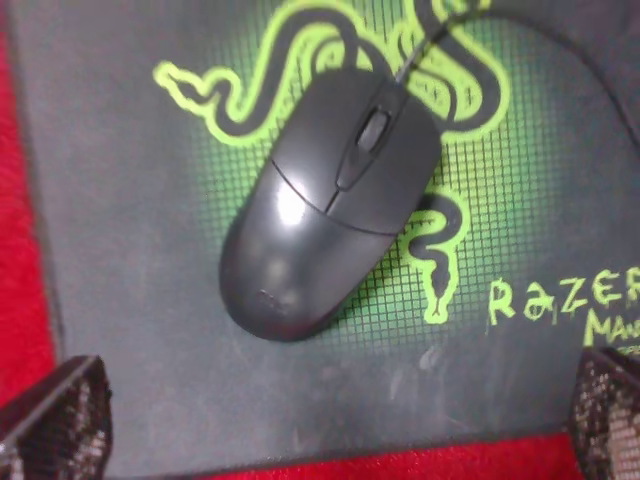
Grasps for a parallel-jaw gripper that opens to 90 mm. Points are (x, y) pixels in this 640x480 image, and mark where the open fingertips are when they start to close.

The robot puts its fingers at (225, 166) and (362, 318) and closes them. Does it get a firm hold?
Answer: Yes

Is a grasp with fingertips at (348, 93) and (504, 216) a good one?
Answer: No

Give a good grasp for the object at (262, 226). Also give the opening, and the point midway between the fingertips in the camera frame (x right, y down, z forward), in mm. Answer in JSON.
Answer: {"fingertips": [[234, 155], [401, 263]], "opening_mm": 79, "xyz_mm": [-1, -12, 242]}

